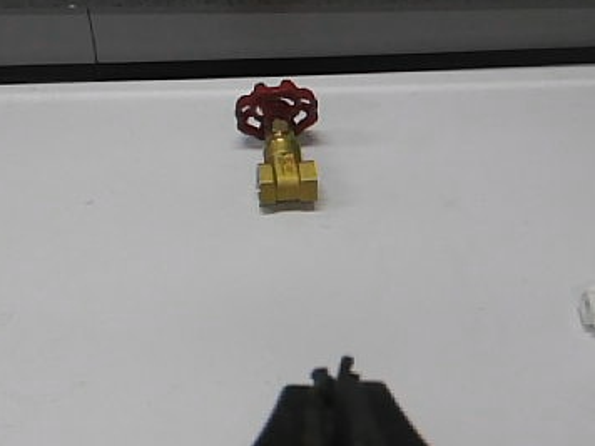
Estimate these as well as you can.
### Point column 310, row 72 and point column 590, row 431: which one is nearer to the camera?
Point column 590, row 431.

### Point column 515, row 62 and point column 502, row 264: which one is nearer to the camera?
Point column 502, row 264.

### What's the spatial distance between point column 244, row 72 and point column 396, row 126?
11.7 cm.

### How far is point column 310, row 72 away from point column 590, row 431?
31.7 cm.

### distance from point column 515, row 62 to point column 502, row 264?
20.4 cm.

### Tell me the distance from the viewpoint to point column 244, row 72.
58.1 cm.

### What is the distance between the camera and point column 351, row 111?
55.5 cm.

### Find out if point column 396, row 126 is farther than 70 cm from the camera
No.

